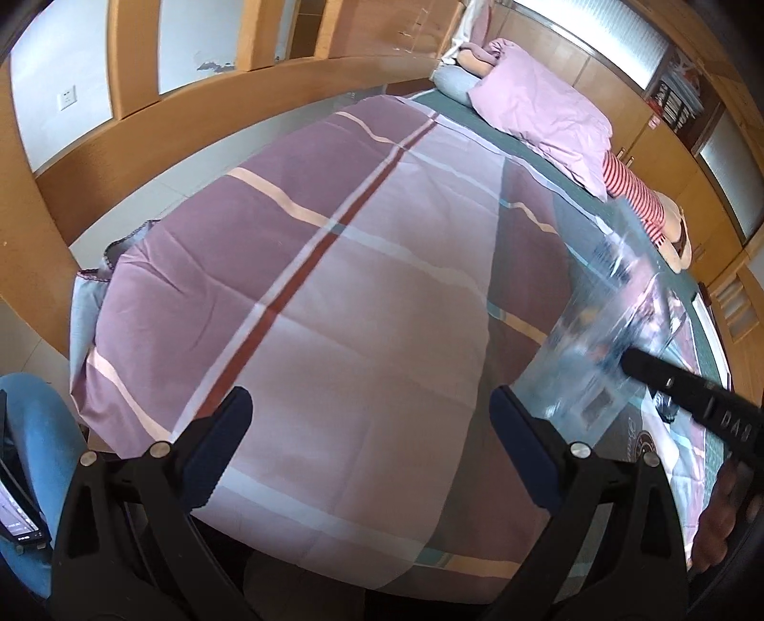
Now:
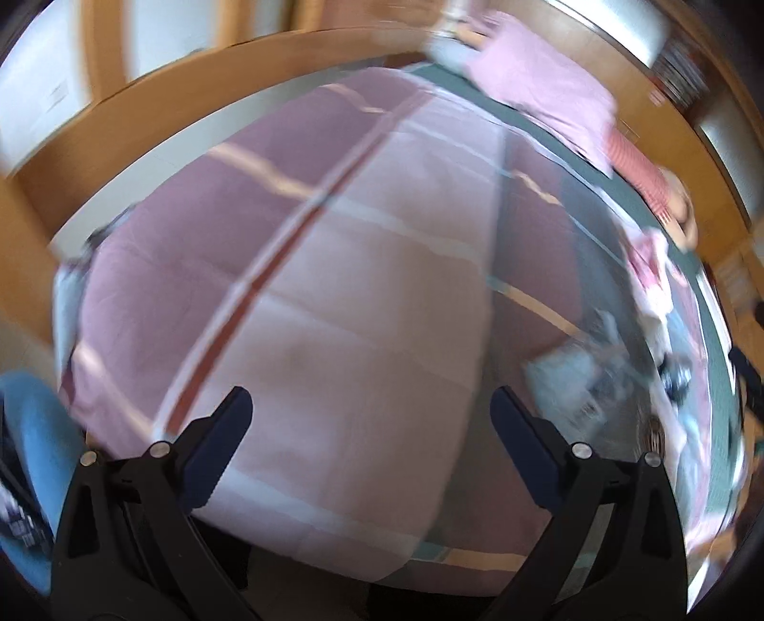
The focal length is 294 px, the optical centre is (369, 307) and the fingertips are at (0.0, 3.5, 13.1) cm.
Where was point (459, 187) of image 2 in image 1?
[460, 217]
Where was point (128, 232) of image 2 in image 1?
[148, 246]
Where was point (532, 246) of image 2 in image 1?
[528, 274]
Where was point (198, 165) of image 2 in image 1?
[216, 186]
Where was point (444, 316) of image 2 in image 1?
[445, 340]
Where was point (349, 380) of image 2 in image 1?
[357, 397]
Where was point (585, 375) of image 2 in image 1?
[575, 393]
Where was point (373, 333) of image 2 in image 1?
[380, 355]
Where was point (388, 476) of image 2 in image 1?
[394, 486]
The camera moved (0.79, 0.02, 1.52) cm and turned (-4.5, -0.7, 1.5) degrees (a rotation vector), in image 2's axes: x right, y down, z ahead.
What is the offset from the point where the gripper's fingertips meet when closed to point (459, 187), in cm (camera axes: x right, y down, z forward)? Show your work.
Match in image 1: (460, 217)
Lens distortion: small
With the camera's turn undone = (460, 217) rotated by (4.5, 0.7, -1.5) degrees = (464, 188)
Shift in x = 464 - 459 = 5 px, too small to triangulate
Estimated depth ~ 27.8 cm
Right of the camera ~ 9.3 cm
Down from the camera ~ -12.4 cm
From the fingertips = (right, down, depth) - fingertips = (9.3, -12.4, 27.8) - (0.0, 3.5, 13.1) = (9.3, -15.9, 14.7) cm
Between the fingers? no
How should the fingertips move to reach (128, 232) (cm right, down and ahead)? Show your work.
Match in image 1: (148, 246)
Lens distortion: too large to triangulate
Estimated depth ~ 14.5 cm
Right of the camera ~ -16.5 cm
Down from the camera ~ -5.1 cm
From the fingertips = (right, down, depth) - fingertips = (-16.5, -5.1, 14.5) - (0.0, 3.5, 13.1) = (-16.5, -8.6, 1.4) cm
Between the fingers? no
